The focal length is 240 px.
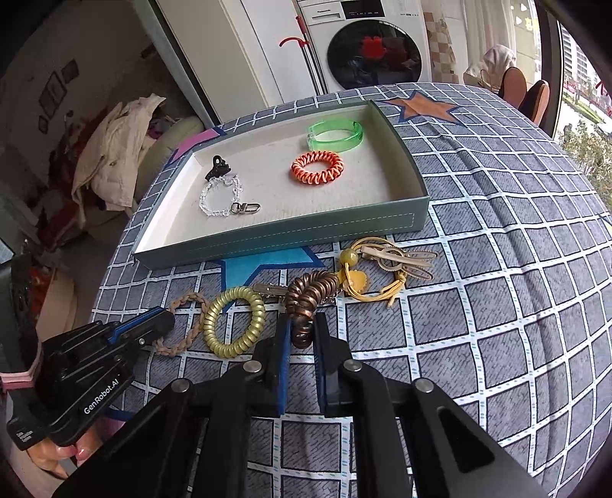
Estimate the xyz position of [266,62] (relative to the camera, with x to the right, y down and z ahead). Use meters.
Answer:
(-0.180, -1.073, 0.923)

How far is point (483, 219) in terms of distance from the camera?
0.155 m

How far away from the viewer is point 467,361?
0.109 metres

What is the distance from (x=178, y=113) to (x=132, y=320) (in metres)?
1.323

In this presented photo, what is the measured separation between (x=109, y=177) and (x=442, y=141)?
1.217 m

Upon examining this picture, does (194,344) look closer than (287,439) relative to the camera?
No

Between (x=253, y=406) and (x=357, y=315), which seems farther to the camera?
(x=357, y=315)

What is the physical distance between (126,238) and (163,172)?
0.604ft

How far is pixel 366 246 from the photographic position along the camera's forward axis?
0.174 meters

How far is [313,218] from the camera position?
0.165 meters

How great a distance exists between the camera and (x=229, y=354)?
156mm

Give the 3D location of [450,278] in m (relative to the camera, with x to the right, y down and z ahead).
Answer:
(0.107, 0.012, 0.142)

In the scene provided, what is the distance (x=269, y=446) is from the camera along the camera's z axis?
0.380 ft

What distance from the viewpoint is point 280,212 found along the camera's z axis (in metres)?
0.223

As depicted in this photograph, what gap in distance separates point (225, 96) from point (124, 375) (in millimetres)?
1157

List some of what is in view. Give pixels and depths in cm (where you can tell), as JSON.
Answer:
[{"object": "grey-green tray", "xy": [268, 234], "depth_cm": 18.1}, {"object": "yellow coil tie", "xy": [233, 322]}, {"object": "brown coil tie", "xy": [310, 303]}, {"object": "brown braided band", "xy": [187, 326]}]

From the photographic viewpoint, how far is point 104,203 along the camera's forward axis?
0.878 m

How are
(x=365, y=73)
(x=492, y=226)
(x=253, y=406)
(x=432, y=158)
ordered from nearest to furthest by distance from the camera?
1. (x=253, y=406)
2. (x=492, y=226)
3. (x=432, y=158)
4. (x=365, y=73)
